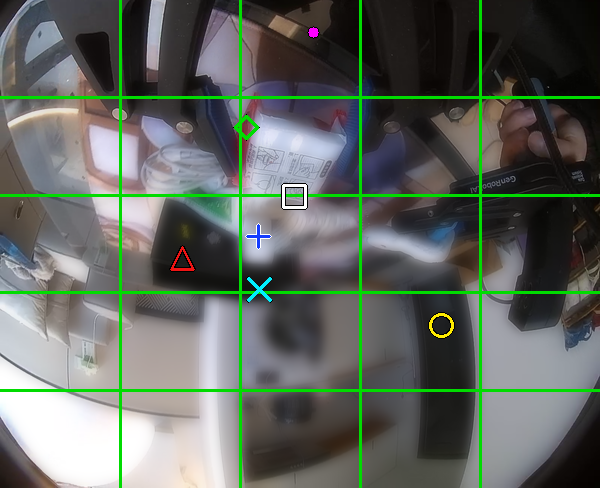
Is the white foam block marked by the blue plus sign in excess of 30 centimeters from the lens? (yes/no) No
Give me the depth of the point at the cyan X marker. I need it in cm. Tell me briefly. The camera is 35.9 centimeters from the point at the cyan X marker.
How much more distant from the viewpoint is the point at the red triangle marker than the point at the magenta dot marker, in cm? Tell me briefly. The point at the red triangle marker is farther by 11.3 centimeters.
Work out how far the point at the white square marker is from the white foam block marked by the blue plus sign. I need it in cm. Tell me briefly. About 6.0 centimeters, straight-line.
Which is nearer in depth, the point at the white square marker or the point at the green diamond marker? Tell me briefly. It's the point at the green diamond marker.
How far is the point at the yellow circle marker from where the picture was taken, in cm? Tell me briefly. Its depth is about 273.0 centimeters.
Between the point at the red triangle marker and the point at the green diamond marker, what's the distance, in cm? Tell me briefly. 16.3 centimeters or so.
